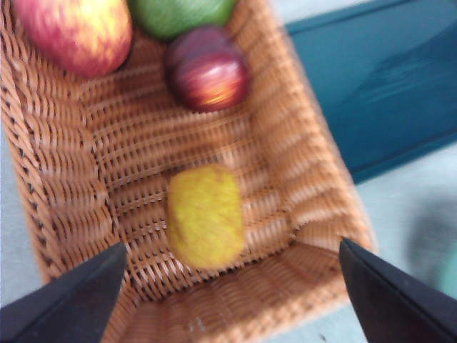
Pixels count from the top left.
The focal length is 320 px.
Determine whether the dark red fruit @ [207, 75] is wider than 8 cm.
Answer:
no
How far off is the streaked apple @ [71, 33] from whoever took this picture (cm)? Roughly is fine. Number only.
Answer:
21
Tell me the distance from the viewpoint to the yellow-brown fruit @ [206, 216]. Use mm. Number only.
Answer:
205
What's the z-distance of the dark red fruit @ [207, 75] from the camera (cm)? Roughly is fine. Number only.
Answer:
23
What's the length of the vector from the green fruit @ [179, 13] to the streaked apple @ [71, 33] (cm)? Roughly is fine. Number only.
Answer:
8
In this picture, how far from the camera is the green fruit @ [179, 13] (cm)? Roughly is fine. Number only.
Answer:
24
